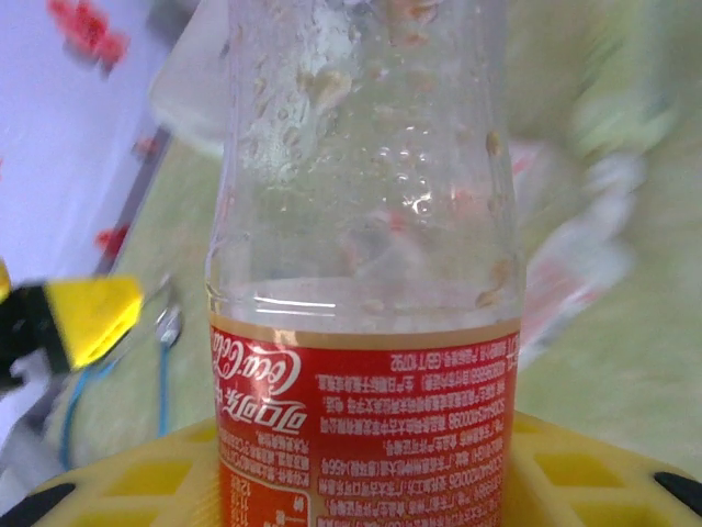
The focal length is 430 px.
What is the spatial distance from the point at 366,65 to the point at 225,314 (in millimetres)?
43

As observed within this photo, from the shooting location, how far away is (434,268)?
61mm

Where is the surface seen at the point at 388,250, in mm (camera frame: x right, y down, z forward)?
(5, -2, 60)

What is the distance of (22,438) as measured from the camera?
657 millimetres

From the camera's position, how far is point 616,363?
0.314m

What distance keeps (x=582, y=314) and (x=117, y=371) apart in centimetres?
58.4

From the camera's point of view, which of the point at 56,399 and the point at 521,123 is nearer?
the point at 521,123

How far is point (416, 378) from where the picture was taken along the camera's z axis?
5.6 cm

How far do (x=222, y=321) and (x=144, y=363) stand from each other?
585 millimetres

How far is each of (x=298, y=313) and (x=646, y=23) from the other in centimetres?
39.3

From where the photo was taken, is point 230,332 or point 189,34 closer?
point 230,332

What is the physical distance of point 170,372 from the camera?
1.774 ft

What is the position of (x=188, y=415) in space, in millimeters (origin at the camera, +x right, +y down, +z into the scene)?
(-197, 180, 504)

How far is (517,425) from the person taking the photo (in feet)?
0.268

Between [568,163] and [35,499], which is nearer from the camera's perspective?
[35,499]

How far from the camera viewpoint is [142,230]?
668 mm

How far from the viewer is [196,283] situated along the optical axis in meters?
0.568

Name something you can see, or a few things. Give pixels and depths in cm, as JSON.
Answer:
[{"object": "red-labelled bottle", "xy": [362, 276], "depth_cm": 5.9}]
